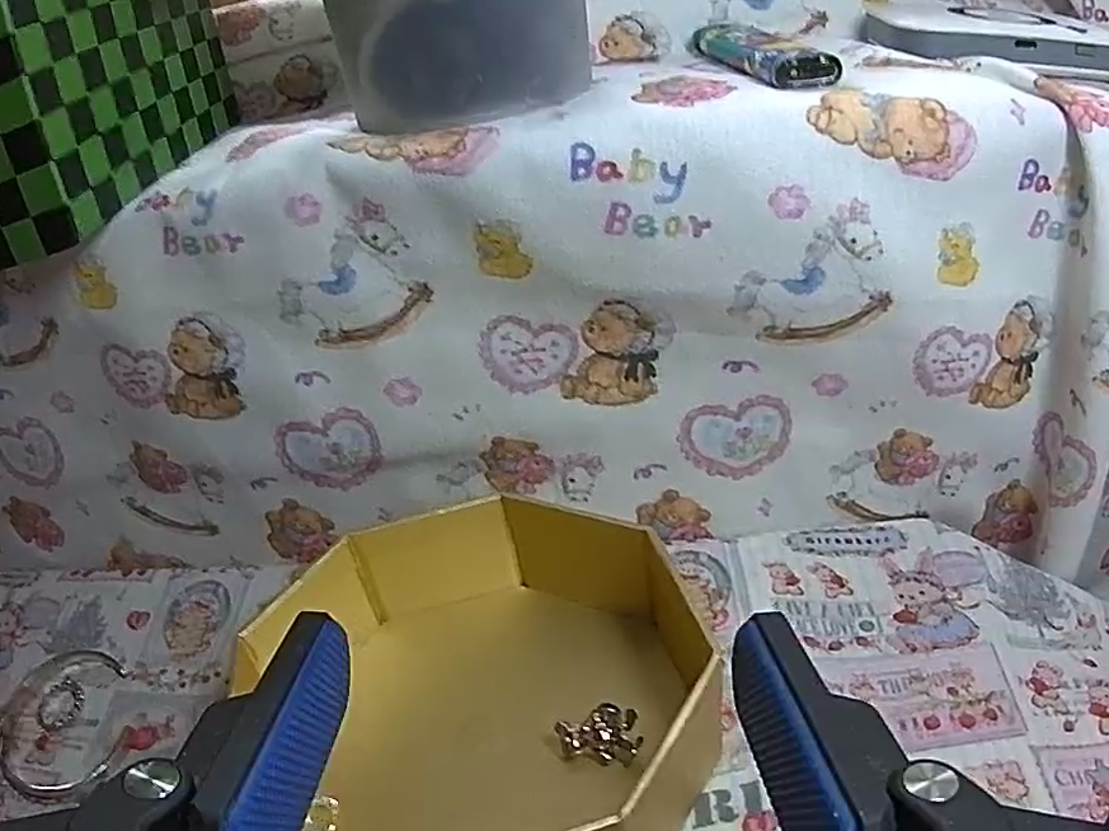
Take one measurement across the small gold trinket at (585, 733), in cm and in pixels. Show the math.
True size ≈ 2.4 cm
Edges: (554, 733), (642, 733)
Size in pixels = 642 − 554 = 88 px
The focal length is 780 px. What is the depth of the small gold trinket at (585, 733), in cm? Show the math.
Distance = focal length × true size / size in pixels = 780 × 2.4 / 88 = 21.3 cm
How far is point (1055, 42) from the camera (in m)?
0.193
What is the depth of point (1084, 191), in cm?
18.1
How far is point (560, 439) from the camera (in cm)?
24.8
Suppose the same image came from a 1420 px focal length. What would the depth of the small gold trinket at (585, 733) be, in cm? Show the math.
Distance = focal length × true size / size in pixels = 1420 × 2.4 / 88 = 38.7 cm
